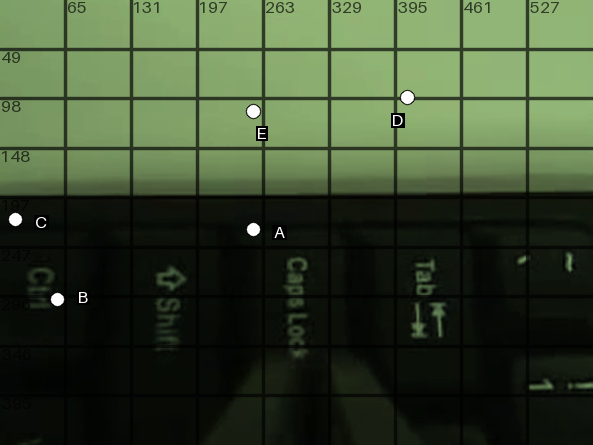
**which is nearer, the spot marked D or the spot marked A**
That's the spot marked A.

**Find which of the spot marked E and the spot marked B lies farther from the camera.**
Farther: the spot marked E

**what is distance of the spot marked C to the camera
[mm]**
Maybe 149 mm.

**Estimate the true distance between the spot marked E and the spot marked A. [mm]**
They're about 34 mm apart.

